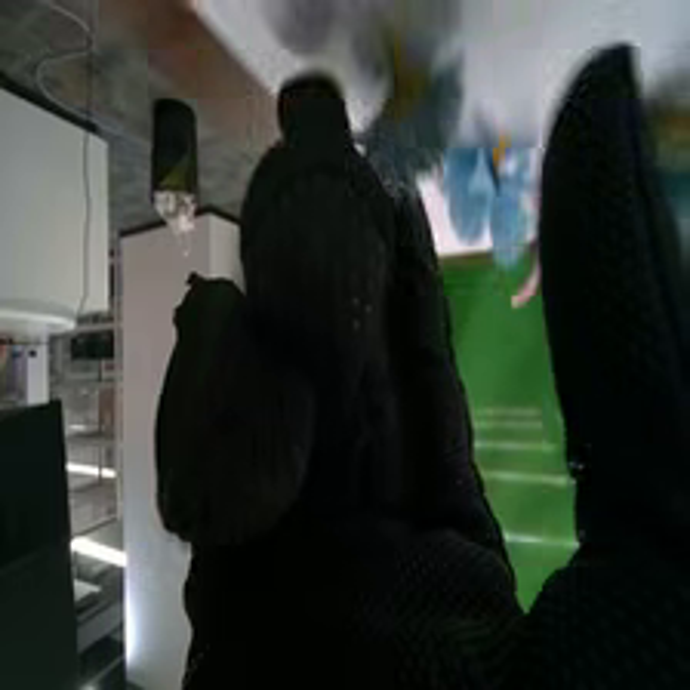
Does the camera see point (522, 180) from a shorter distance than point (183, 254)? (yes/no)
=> Yes
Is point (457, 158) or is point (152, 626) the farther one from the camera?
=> Point (152, 626)
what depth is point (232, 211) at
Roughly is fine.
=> 2.9m
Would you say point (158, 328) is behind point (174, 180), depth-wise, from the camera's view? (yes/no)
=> Yes
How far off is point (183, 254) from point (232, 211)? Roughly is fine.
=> 0.5m
